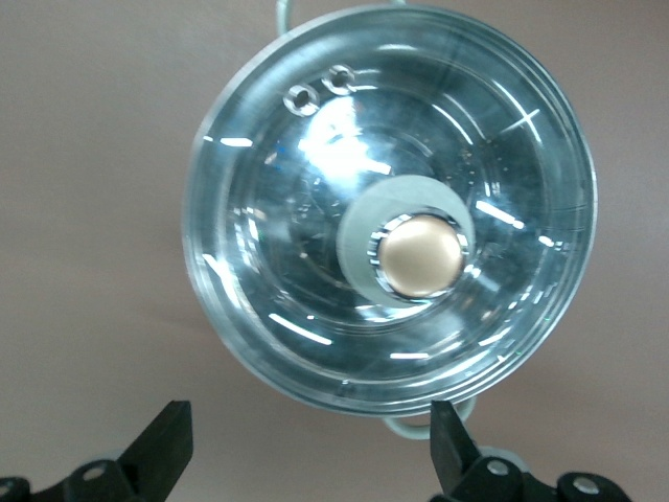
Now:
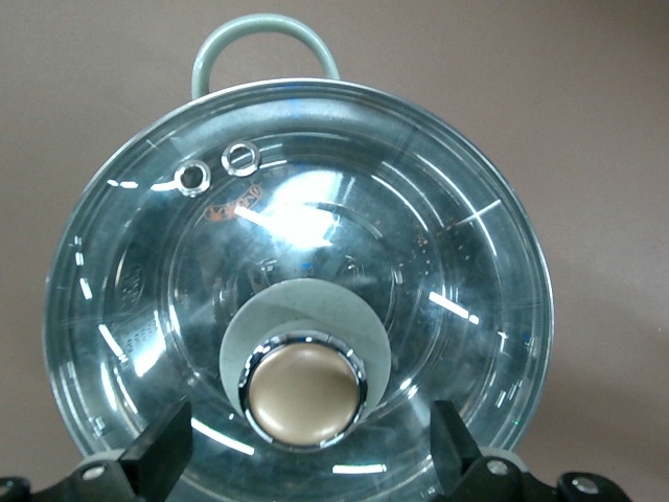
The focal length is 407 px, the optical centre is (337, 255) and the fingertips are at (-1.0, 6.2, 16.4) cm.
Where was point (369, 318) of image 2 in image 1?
[456, 202]
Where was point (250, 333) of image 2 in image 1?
[366, 221]
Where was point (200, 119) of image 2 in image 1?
[303, 47]
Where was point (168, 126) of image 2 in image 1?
[279, 53]
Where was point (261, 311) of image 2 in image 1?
[372, 203]
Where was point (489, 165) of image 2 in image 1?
[537, 65]
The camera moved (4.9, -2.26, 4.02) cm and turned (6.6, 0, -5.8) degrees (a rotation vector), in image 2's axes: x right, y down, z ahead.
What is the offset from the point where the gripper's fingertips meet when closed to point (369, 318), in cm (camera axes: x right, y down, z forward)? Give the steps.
In image 1: (456, 202)
Lens distortion: small
Corrected for the turn = (456, 202) rotated by (-6.6, 0, 5.8) degrees = (458, 261)
Shift in x = 458 − 369 = 89 px
Pixels from centre = 458 − 337 = 121 px
Depth = (focal length × move right − pixels from centre × move ahead) ÷ shift = (407 × 4.9 − 121 × 4.02) ÷ 89 = (1994.3 − 486.42) ÷ 89 = 1507.88 ÷ 89 = 16.9 cm
Right of the camera = (x − centre x) × depth ÷ focal length = (369 − 337) × 16.9 ÷ 407 = 1.3 cm
Down from the camera = (y − centre y) × depth ÷ focal length = (318 − 255) × 16.9 ÷ 407 = 2.6 cm
From the fingertips = (right, down, depth) − fingertips = (1.3, 2.6, 16.9) − (-1.0, 6.2, 16.4) = (2.3, -3.6, 0.5) cm
If I closed now, would that point be between the fingertips? no
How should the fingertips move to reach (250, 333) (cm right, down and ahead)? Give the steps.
In image 1: (366, 221)
Lens distortion: small
Corrected for the turn = (366, 221) rotated by (-6.6, 0, 5.8) degrees = (367, 271)
Shift in x = 367 − 250 = 117 px
Pixels from centre = 367 − 337 = 30 px
Depth = (focal length × move right − pixels from centre × move ahead) ÷ shift = (407 × 4.9 − 30 × 4.02) ÷ 117 = (1994.3 − 120.6) ÷ 117 = 1873.7 ÷ 117 = 16.0 cm
Right of the camera = (x − centre x) × depth ÷ focal length = (250 − 337) × 16.0 ÷ 407 = -3.4 cm
Down from the camera = (y − centre y) × depth ÷ focal length = (333 − 255) × 16.0 ÷ 407 = 3.1 cm
From the fingertips = (right, down, depth) − fingertips = (-3.4, 3.1, 16.0) − (-1.0, 6.2, 16.4) = (-2.4, -3.1, -0.4) cm
If I closed now, would that point be between the fingertips? no
